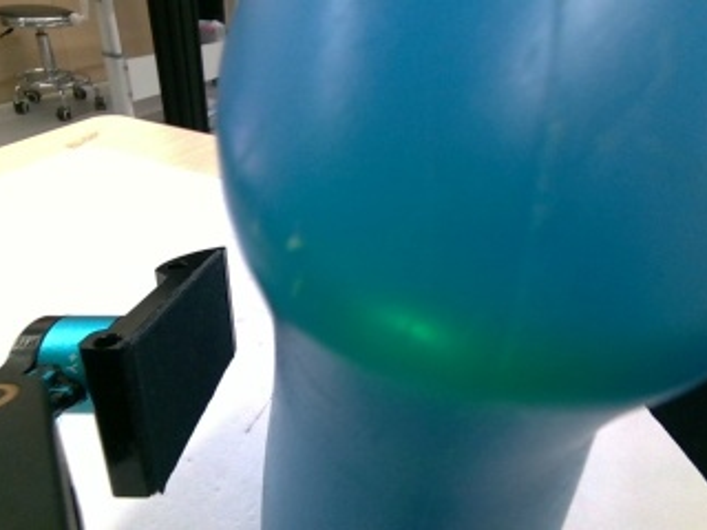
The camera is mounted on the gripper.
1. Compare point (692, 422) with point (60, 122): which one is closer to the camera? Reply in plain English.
Point (692, 422) is closer.
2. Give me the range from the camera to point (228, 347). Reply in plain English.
Roughly 0.104 m from the viewpoint.
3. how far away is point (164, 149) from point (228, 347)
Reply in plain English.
Roughly 0.399 m in a straight line.
